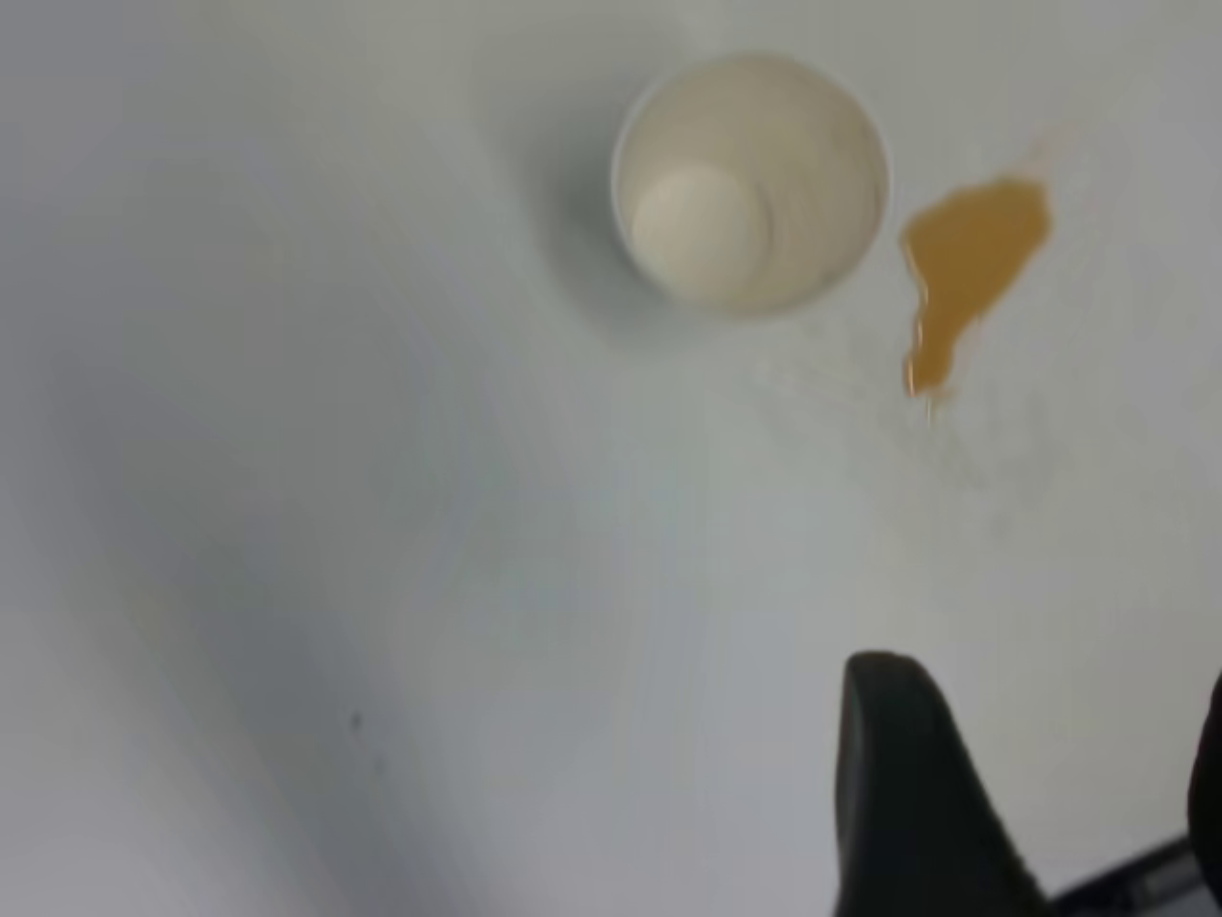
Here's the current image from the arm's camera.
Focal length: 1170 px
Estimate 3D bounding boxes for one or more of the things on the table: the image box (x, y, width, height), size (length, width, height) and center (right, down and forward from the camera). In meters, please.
white cup: [611, 53, 279, 262], [0.115, 0.099, 0.019], [0.059, -0.112, 0.489] m

